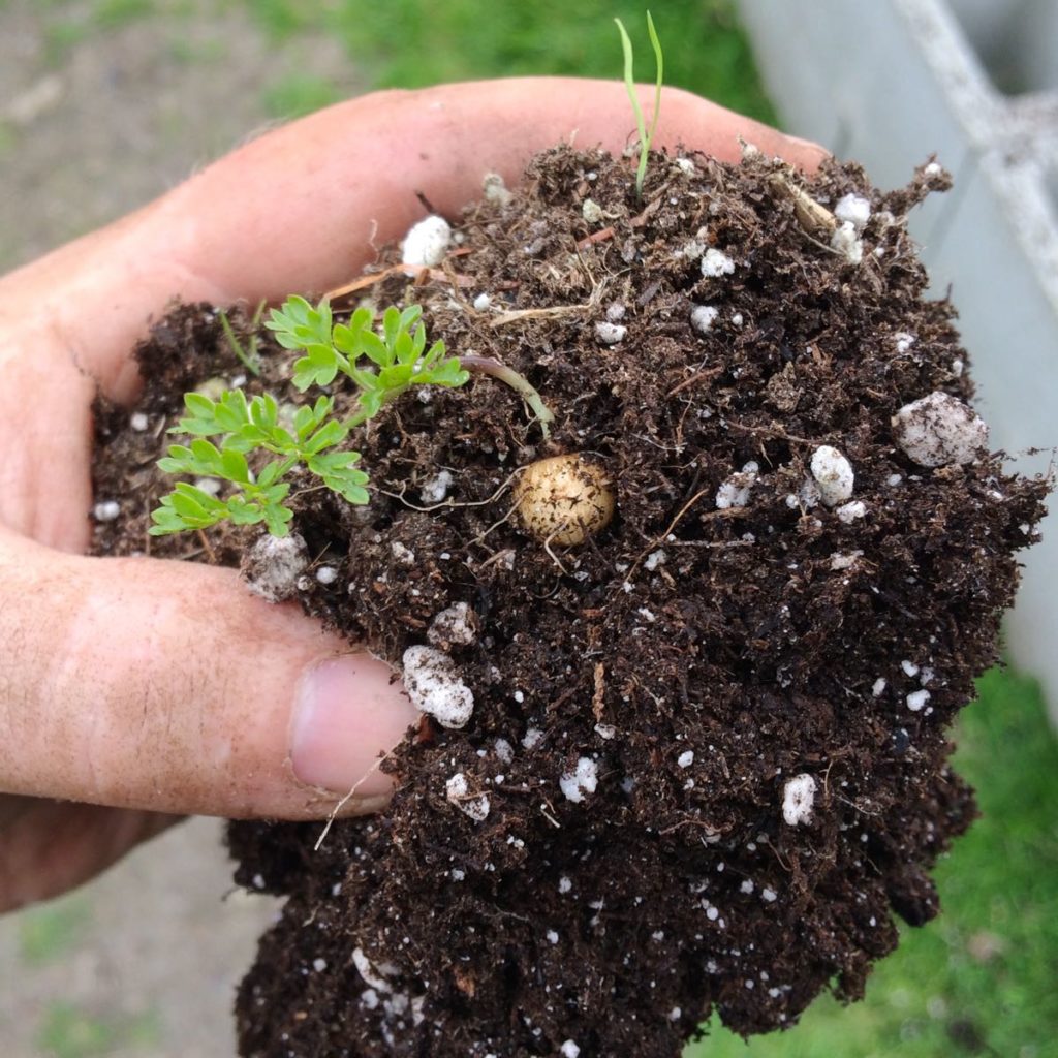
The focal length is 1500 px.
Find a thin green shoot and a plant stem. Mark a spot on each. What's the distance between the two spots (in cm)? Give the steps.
Thin green shoot: at (634, 97), depth ≈ 15.5 cm
Plant stem: at (514, 383), depth ≈ 15.2 cm
Gap in the image plane ≈ 3.2 cm
Depth gap = 15.5 - 15.2 = 0.3 cm
Distance = √(gap in the image plane² + depth gap²) = √(3.2² + 0.3²) = 3.2 cm
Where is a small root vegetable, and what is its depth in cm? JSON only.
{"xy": [564, 499], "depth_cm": 15.1}
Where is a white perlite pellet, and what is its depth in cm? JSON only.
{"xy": [939, 431], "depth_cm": 15.1}
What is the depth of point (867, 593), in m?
0.15
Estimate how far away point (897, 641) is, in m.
0.15
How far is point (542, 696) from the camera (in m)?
0.15
